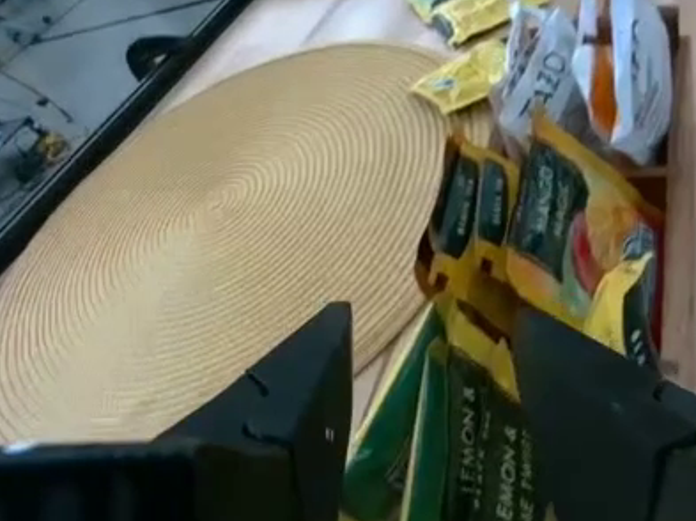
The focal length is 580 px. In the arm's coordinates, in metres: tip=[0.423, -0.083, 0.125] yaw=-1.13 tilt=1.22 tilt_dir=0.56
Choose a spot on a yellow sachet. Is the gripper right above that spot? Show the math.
Yellow sachet: pixel (473, 436)
Going straight down, the gripper lands at: (485, 444)
Offset right in the picture ≈ -0.003 m
Offset up in the picture ≈ 0.001 m
Picture right, in the arm's axes = (cos(yaw), sin(yaw)) = (cos(-1.13), sin(-1.13)) = (0.427, -0.904)
Picture up, in the arm's axes = (-sin(yaw), cos(yaw)) = (0.904, 0.427)
Move = offset right × picture right + offset up × picture up = -0.003 × (0.427, -0.904) + 0.001 × (0.904, 0.427) = (0.000, 0.003) m
Goal = tip + move = (0.423, -0.083) + (0.000, 0.003) = (0.423, -0.080) m
Distance to move = √(0.000² + 0.003²) = 0.003 m
Lined up (within 0.02 m)? 0.003 < 0.02, so yes
